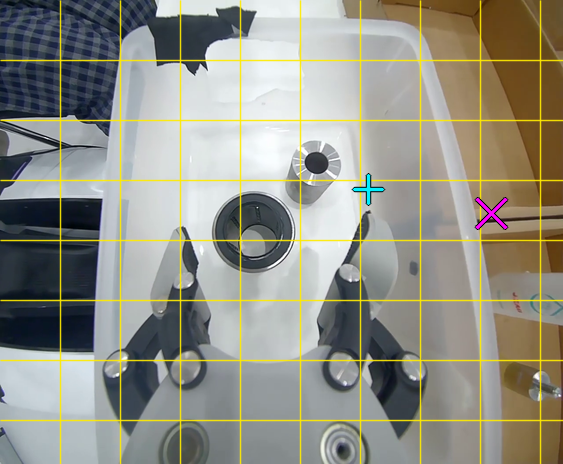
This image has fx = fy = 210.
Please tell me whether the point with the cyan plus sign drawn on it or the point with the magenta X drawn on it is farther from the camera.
the point with the cyan plus sign drawn on it

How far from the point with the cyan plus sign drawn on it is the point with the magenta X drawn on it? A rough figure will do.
9 centimeters

